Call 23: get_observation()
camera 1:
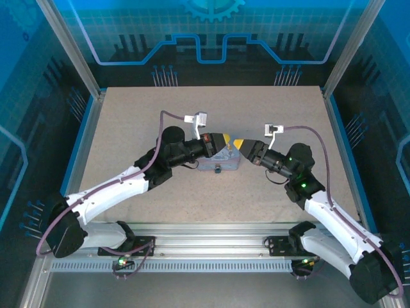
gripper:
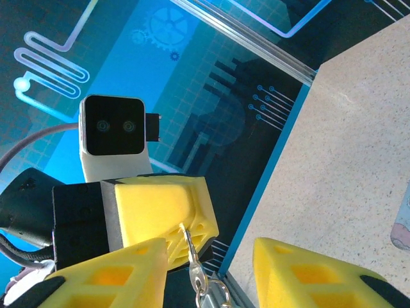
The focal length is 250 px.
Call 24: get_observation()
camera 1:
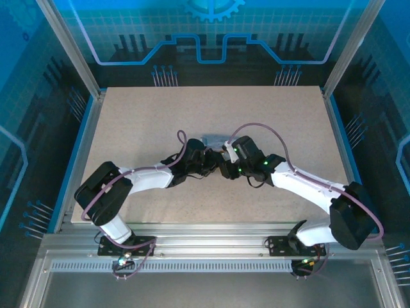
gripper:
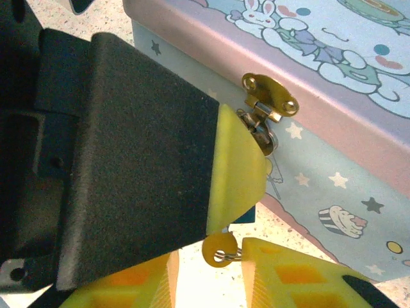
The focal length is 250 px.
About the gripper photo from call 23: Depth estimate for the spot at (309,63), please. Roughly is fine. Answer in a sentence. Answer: The z-distance from the camera to the spot at (309,63) is 83 centimetres.
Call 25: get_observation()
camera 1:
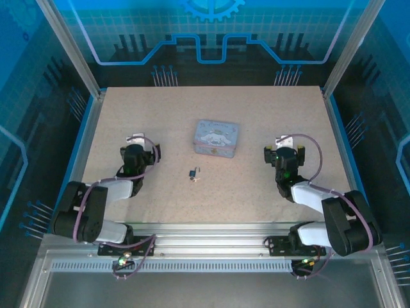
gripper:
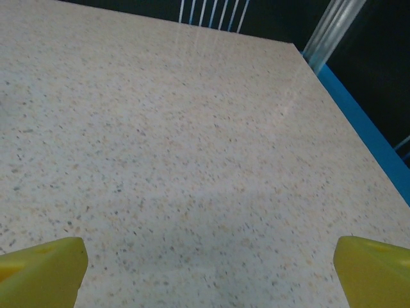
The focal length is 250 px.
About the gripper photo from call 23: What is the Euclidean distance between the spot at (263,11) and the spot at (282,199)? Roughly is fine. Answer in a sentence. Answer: Taking depth into account, the spot at (263,11) and the spot at (282,199) are 54 centimetres apart.
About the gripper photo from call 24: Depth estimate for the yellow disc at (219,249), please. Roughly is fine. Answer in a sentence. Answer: The depth at the yellow disc at (219,249) is 10 centimetres.
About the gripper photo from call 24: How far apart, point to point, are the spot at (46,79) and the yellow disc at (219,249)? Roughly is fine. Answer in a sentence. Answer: The Euclidean distance from the spot at (46,79) to the yellow disc at (219,249) measures 8 centimetres.
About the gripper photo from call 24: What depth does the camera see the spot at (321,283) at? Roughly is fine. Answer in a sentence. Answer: Looking through the camera, the spot at (321,283) is about 6 centimetres away.
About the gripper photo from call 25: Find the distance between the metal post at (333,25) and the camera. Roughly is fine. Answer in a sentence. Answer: Seen from the camera, the metal post at (333,25) lies at a depth of 46 centimetres.
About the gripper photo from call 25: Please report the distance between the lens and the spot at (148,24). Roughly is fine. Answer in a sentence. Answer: The picture puts the spot at (148,24) at a depth of 41 centimetres.
